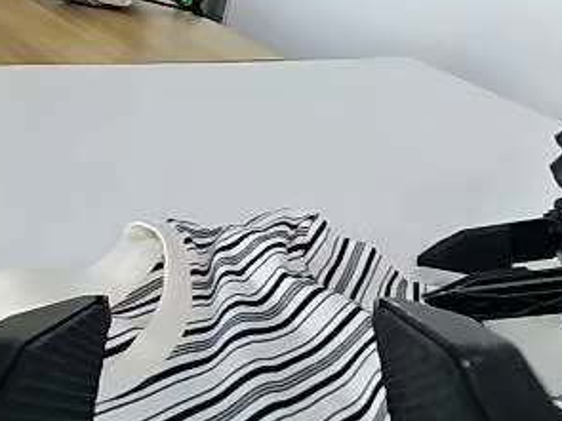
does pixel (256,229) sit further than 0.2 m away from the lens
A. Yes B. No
A. Yes
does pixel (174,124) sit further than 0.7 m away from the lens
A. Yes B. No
B. No
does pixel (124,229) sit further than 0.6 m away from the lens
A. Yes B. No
B. No
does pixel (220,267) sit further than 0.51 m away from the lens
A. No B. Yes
A. No
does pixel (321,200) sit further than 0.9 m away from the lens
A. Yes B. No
B. No
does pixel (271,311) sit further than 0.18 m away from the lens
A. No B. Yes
B. Yes
